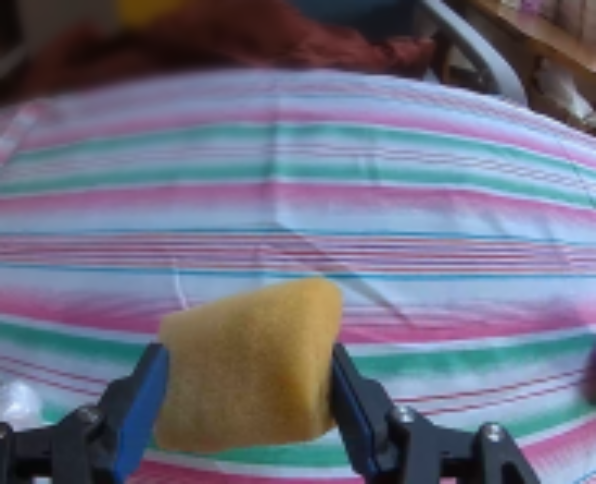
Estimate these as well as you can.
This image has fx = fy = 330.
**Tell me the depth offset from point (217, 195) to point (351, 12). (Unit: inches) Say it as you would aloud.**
seventeen inches

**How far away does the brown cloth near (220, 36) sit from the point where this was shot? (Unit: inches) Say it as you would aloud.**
fifteen inches

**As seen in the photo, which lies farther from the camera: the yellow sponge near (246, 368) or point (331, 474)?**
point (331, 474)

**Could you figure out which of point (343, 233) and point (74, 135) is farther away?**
point (74, 135)

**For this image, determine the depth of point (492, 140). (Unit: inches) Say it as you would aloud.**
eleven inches

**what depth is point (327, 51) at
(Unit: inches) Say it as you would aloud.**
fifteen inches

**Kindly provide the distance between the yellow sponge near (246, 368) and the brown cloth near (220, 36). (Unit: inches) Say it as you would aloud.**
seventeen inches

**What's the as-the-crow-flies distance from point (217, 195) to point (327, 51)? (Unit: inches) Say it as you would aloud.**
eleven inches

